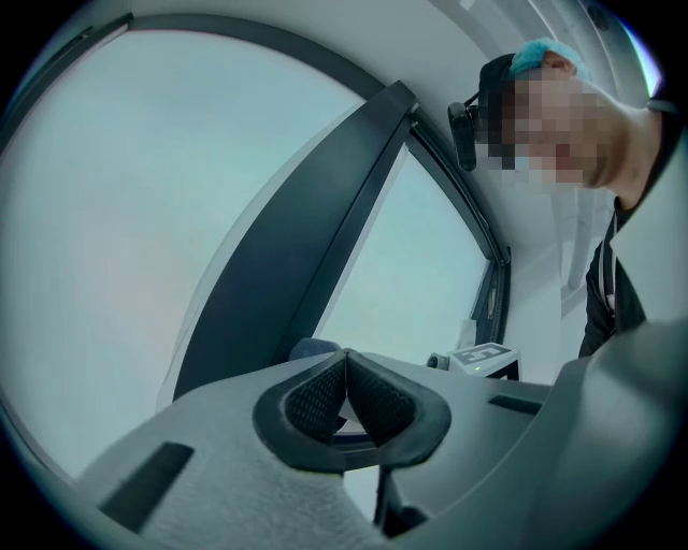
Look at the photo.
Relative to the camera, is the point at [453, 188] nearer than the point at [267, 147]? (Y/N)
N.
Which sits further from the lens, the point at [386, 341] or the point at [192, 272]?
The point at [386, 341].
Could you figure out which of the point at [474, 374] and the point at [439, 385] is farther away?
The point at [474, 374].
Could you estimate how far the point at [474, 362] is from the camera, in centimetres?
12 cm.
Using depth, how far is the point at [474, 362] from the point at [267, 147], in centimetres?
50 cm.
